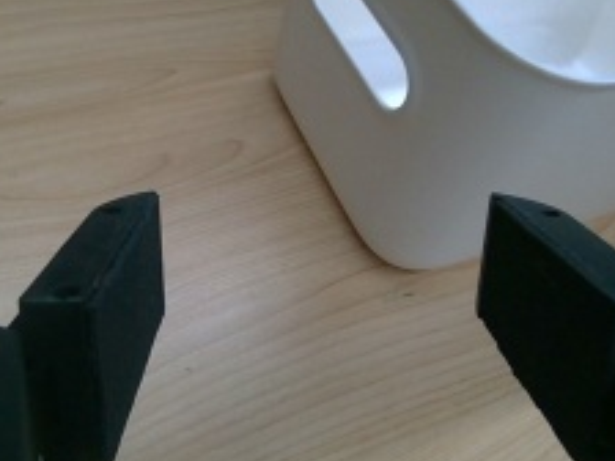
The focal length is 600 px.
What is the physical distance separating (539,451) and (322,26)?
0.223m

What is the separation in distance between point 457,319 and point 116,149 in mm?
200

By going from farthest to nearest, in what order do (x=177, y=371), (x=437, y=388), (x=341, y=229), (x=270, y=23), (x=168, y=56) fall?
(x=270, y=23) → (x=168, y=56) → (x=341, y=229) → (x=437, y=388) → (x=177, y=371)

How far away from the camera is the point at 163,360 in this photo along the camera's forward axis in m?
0.262

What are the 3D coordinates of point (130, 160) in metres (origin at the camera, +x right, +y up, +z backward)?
(-0.095, 0.038, -0.311)

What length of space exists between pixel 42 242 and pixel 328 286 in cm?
14.0

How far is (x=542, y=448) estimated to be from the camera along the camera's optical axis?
28.9 cm

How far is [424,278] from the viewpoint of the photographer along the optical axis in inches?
12.60

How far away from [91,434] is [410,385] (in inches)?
9.05

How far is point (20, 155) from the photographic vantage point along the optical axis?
0.296m

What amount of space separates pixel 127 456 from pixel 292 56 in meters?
0.213

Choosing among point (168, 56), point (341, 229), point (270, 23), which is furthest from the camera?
point (270, 23)

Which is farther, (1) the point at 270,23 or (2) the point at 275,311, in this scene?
(1) the point at 270,23

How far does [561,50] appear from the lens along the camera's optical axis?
0.445 metres

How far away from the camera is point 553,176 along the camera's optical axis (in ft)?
0.854

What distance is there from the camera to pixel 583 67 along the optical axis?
1.449 ft

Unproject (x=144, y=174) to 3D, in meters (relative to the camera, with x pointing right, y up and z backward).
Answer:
(-0.087, 0.030, -0.310)

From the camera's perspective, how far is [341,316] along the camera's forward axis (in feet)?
0.970

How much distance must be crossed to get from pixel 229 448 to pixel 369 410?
66 mm

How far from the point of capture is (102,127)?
12.54 inches

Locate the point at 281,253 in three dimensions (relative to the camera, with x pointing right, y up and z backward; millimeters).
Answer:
(-14, -12, -306)

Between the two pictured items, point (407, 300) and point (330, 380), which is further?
point (407, 300)

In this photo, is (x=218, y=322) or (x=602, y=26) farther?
(x=602, y=26)
